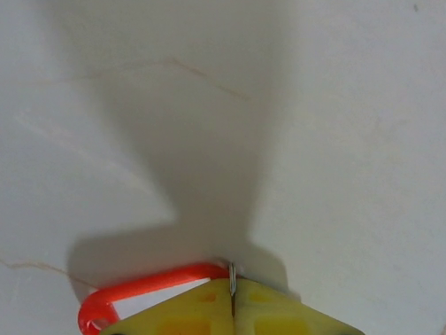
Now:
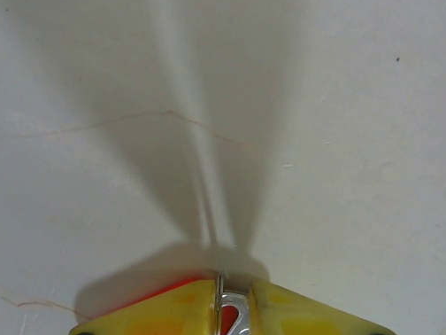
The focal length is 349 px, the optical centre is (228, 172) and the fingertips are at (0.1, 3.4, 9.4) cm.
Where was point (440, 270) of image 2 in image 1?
out of view
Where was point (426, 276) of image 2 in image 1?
[440, 247]
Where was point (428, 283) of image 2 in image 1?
[442, 255]
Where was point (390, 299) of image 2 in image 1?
[402, 273]
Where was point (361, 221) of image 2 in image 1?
[373, 185]
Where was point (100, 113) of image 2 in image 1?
[101, 62]
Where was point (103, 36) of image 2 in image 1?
out of view
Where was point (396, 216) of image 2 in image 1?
[409, 181]
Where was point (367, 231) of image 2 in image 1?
[379, 197]
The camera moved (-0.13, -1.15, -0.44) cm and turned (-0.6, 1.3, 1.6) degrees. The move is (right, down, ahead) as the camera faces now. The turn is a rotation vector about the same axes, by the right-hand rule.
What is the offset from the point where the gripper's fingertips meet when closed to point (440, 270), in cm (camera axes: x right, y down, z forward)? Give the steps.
Match in image 1: out of view, so can't triangulate
Depth ≈ 9.6 cm
Right of the camera = (x - centre x) * depth / focal length = (440 - 228) * 9.6 / 349 = 5.8 cm
Down from the camera = (y - centre y) * depth / focal length = (270 - 172) * 9.6 / 349 = 2.7 cm
Offset = (right, down, depth) - fingertips = (5.8, 2.7, 9.6) - (0.1, 3.4, 9.4) = (5.7, -0.7, 0.2) cm
Would the fingertips close on that exact spot? no
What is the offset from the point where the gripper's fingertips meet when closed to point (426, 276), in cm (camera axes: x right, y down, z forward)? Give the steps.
Match in image 1: (440, 247)
Lens distortion: small
With the camera's turn undone = (440, 247) rotated by (0.6, -1.3, -1.6) degrees = (431, 236)
Disparity in y = 236 - 276 = -40 px
Pixels from centre = 236 - 172 = 64 px
Depth = (focal length * move down - pixels from centre * move ahead) / disparity = (349 * (-1.15) - 64 * (-0.44)) / (-40) = (-401.35 - (-28.16)) / (-40) = -373.19 / (-40) = 9.3 cm
Right of the camera = (x - centre x) * depth / focal length = (426 - 228) * 9.3 / 349 = 5.3 cm
Down from the camera = (y - centre y) * depth / focal length = (276 - 172) * 9.3 / 349 = 2.8 cm
Offset = (right, down, depth) - fingertips = (5.3, 2.8, 9.3) - (0.1, 3.4, 9.4) = (5.2, -0.6, -0.1) cm
Would the fingertips close on that exact spot? no
